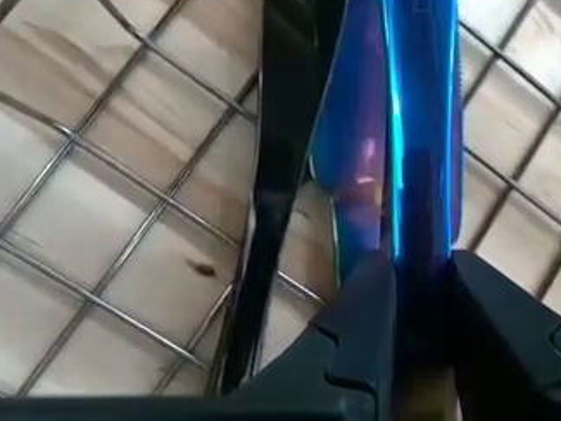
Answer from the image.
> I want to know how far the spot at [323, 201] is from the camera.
15.0 centimetres.
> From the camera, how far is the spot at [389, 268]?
I'd say 9.5 centimetres.
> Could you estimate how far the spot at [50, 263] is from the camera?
The depth is 14.3 centimetres.
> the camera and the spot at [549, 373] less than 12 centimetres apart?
Yes
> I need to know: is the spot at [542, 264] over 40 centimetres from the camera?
No
